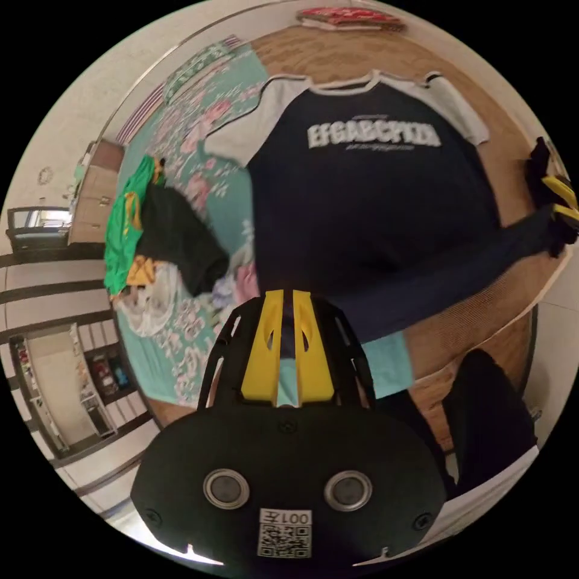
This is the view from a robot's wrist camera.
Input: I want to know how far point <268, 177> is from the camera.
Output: 14.9 inches
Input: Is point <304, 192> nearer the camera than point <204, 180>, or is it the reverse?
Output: point <304, 192>
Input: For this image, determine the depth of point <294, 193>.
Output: 14.3 inches
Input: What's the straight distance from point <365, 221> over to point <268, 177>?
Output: 10.7 inches
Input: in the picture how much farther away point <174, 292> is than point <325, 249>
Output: 6.9 inches
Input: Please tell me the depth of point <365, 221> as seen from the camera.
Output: 12.7 inches
